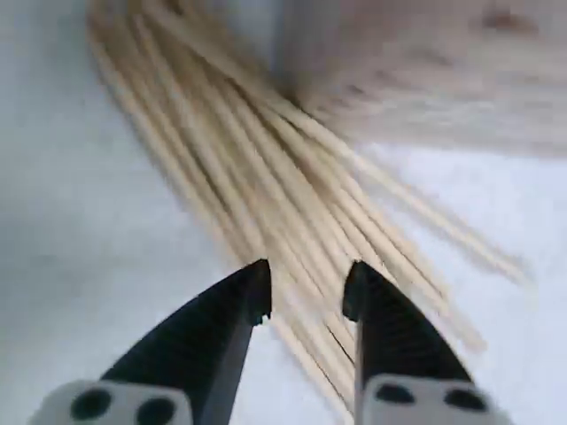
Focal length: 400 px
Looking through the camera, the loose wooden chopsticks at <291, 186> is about 15.5cm away.
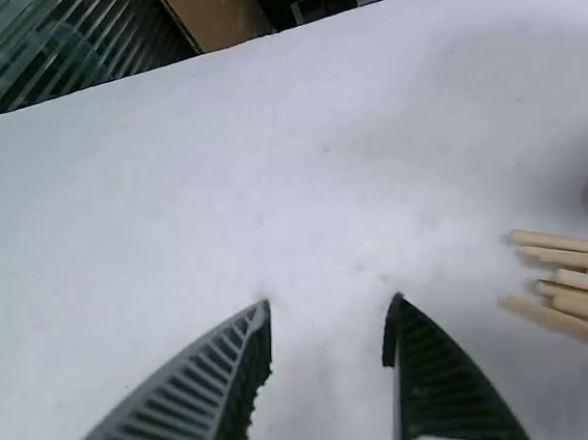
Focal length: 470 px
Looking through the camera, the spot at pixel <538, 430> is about 15.5cm away.
